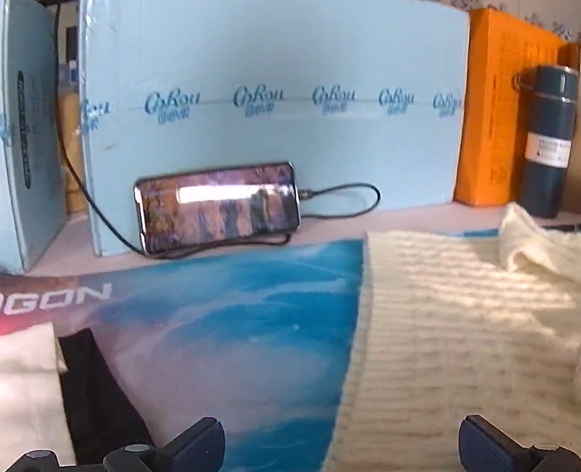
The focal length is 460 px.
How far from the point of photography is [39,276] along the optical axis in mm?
356

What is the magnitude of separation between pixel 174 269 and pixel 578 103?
59.9cm

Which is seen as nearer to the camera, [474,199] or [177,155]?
[177,155]

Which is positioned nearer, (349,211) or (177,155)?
(177,155)

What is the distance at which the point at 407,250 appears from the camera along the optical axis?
36.6cm

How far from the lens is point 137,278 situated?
0.361 m

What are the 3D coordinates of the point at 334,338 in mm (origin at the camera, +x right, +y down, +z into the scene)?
(27, 63, 273)

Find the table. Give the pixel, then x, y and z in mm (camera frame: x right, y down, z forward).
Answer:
[403, 214], at (136, -28, 544)

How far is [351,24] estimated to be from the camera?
46.0 centimetres

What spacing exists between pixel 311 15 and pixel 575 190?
18.42 inches

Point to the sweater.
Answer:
[494,357]

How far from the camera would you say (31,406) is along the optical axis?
0.184 meters

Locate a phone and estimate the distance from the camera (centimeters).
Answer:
(217, 205), 43.2 centimeters

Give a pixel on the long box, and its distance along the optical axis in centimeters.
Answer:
[269,95], 44.4 centimeters

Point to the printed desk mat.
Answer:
(244, 333)

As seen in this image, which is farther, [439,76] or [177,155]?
[439,76]

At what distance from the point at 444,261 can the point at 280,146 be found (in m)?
0.210

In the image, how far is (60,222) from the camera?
19.69 inches

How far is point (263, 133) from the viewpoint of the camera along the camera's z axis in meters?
0.452

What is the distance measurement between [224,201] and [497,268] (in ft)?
0.835

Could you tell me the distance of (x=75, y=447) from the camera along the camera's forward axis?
0.167 metres

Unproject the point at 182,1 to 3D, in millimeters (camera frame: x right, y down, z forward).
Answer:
(-105, -222, 378)
